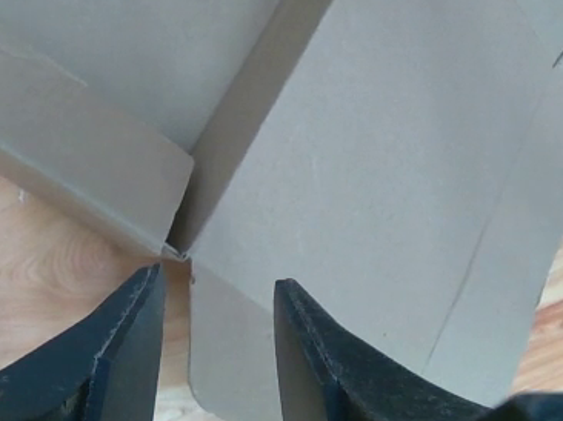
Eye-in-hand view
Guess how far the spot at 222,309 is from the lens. I'd estimate 25.0 centimetres.
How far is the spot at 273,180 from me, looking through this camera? The depth is 27.3 centimetres.
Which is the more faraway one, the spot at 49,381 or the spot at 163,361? It would be the spot at 163,361.
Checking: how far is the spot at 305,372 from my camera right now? About 9.3 centimetres.
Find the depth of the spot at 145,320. I'd say 11.6 centimetres.
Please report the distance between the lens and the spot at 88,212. 23.8 centimetres.
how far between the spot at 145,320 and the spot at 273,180 16.3 centimetres
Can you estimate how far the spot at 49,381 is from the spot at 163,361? The distance is about 23.0 centimetres.
